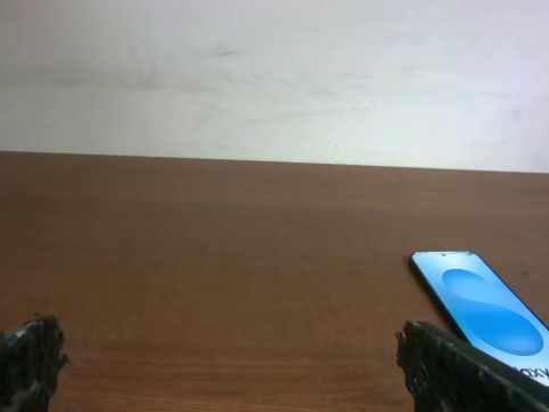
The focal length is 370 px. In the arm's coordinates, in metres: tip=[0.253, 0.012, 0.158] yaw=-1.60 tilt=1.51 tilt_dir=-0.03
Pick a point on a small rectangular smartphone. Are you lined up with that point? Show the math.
Small rectangular smartphone: at (490, 316)
Spot straight below the gripper: below the image
Gap right in the image ≈ 0.226 m
Gap up in the image ≈ 0.170 m
Image right, in the arm's axes = (cos(yaw), sin(yaw)) = (cos(-1.60), sin(-1.60)) = (-0.029, -1.000)
Image up, in the arm's axes = (-sin(yaw), cos(yaw)) = (1.000, -0.029)
Move = gap right × image right + gap up × image up = 0.226 × (-0.029, -1.000) + 0.170 × (1.000, -0.029) = (0.163, -0.231) m
New position = tip + move = (0.253, 0.012) + (0.163, -0.231) = (0.416, -0.219) m
Length of the move = √(0.163² + (-0.231)²) = 0.283 m
Lined up (within 0.02 m)? 0.283 ≥ 0.02, so no
